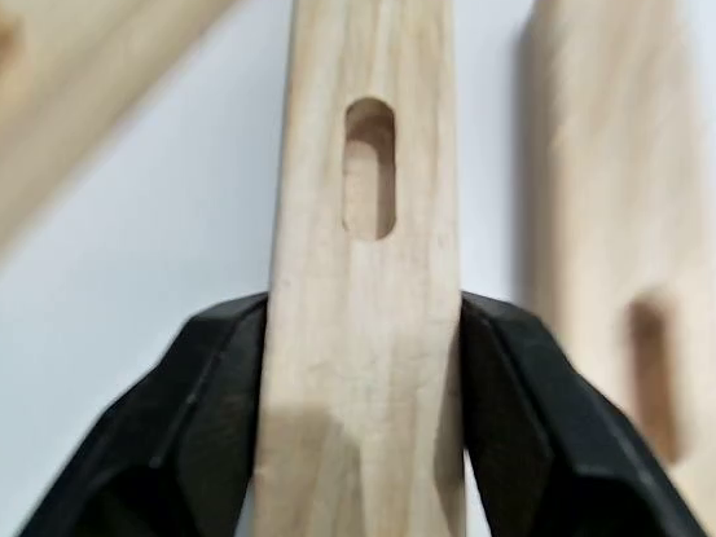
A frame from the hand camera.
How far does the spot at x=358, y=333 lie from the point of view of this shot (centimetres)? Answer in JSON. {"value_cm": 8.2}
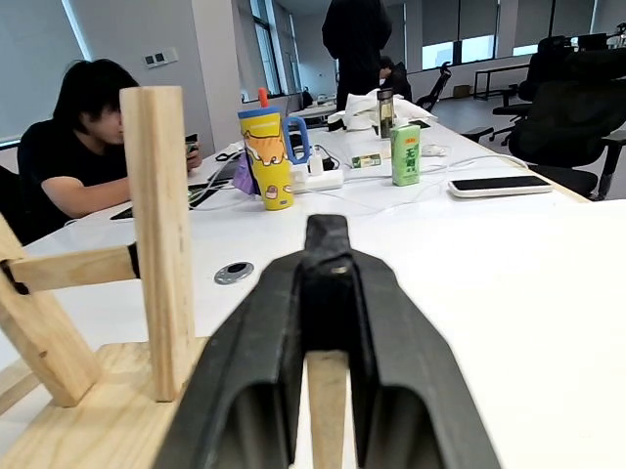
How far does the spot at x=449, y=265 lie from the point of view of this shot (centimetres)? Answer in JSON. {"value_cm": 37.4}
